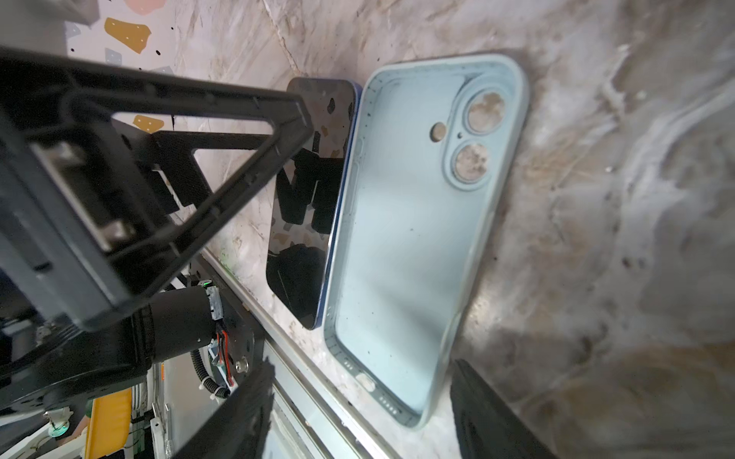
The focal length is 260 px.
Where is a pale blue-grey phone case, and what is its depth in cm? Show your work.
Position in the image: (442, 110)
Opposite edges: (361, 383), (457, 57)
Size in the image = √((457 - 361)² + (383 - 57)²) = 340 px
True size ≈ 15.1 cm
Distance from the camera = focal length × true size / size in the image = 260 × 15.1 / 340 = 11.5 cm
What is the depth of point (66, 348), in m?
0.183
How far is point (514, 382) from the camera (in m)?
0.096
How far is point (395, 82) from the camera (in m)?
0.124
